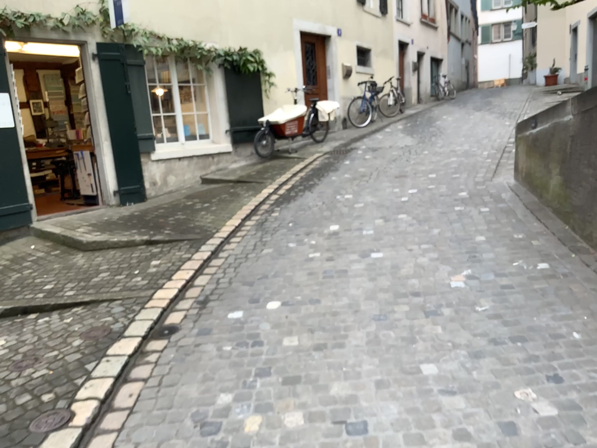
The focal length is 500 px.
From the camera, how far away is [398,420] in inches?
87.7

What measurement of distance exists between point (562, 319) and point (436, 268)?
1046mm

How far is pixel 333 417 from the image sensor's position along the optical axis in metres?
2.29

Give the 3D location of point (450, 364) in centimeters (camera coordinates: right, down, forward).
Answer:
(81, 72, 260)

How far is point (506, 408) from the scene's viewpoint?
222cm

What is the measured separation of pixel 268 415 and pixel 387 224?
294 centimetres

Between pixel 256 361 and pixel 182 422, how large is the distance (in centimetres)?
59

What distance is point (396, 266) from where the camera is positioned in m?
3.94

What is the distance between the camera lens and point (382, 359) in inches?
107

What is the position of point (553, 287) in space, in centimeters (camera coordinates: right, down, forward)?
(169, 41, 326)

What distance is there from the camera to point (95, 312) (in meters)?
3.71

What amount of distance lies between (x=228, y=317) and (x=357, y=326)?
0.92 m

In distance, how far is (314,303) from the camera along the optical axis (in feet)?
11.5

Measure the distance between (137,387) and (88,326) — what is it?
37.6 inches

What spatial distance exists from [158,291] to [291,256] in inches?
47.0

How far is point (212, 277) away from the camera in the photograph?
13.9 ft

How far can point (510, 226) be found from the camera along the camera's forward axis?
4.39m

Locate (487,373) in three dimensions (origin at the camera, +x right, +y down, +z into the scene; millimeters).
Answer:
(958, 736, 2479)
